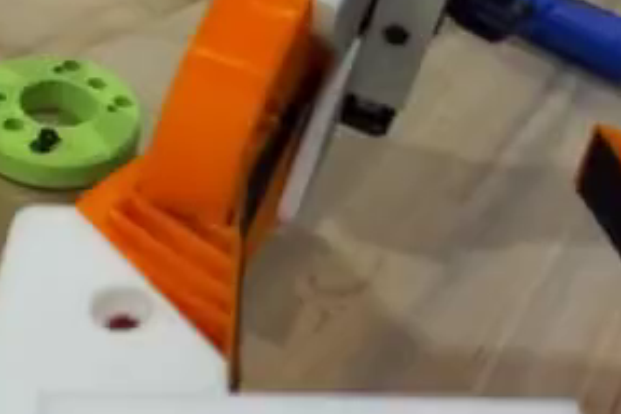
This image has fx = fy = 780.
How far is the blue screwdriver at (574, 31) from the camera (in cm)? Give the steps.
True span ≈ 4.6 cm
Edges: (565, 59), (585, 2)
Span in pixels = √((585 − 565)² + (59 − 2)²) = 60 px
Depth = focal length × true span / span in pixels = 780 × 4.6 / 60 = 59.8 cm
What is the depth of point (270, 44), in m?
0.150
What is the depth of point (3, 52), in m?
0.458
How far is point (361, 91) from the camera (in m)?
0.246
